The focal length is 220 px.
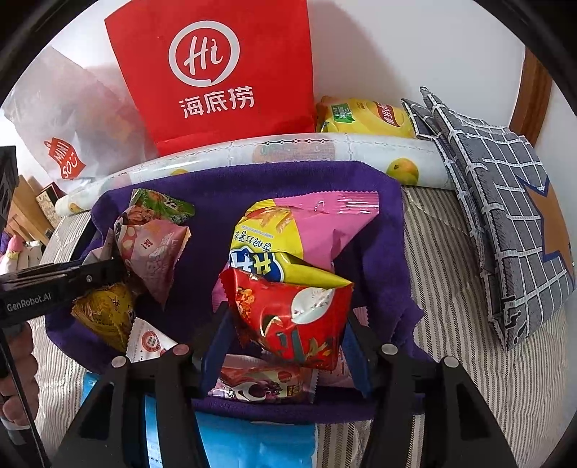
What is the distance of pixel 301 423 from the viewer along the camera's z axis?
0.282 feet

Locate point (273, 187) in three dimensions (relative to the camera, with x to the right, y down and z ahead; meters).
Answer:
(-0.010, -0.062, 0.213)

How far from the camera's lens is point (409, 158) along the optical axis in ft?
0.640

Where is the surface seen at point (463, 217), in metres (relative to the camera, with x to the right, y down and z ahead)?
(0.211, -0.039, 0.197)

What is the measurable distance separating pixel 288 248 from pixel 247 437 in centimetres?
9.6

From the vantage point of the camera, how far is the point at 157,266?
0.137m

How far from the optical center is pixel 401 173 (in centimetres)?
20.1

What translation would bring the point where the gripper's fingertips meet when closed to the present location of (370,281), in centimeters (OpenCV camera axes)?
(5.7, -1.5, 1.2)

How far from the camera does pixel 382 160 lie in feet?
0.649

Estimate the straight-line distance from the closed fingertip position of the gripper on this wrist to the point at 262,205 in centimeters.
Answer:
7.0

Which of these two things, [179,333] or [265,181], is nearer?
[179,333]

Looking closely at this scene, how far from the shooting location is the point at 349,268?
0.533 ft

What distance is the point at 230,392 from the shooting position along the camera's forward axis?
0.341 ft

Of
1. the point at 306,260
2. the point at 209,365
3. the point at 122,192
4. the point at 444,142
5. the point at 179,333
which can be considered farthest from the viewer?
the point at 122,192

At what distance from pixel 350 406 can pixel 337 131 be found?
260 mm

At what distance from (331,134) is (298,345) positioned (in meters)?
0.207

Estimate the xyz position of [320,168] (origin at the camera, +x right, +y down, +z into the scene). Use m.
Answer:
(0.035, -0.078, 0.200)

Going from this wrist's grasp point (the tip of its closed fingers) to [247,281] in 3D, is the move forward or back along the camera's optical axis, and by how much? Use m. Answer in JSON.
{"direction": "back", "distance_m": 0.022}

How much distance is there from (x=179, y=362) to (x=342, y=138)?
0.230 m

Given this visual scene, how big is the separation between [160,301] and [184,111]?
0.718 ft

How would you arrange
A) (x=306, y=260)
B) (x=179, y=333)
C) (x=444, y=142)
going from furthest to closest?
(x=444, y=142) > (x=179, y=333) > (x=306, y=260)

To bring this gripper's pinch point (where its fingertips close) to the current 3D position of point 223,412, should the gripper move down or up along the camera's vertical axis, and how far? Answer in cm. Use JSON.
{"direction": "down", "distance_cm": 4.9}

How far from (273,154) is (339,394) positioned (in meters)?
0.209

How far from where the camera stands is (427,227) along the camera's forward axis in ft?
0.633

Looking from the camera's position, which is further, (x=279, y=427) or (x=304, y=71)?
(x=304, y=71)

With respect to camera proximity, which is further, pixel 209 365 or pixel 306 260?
pixel 306 260

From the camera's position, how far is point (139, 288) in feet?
0.492
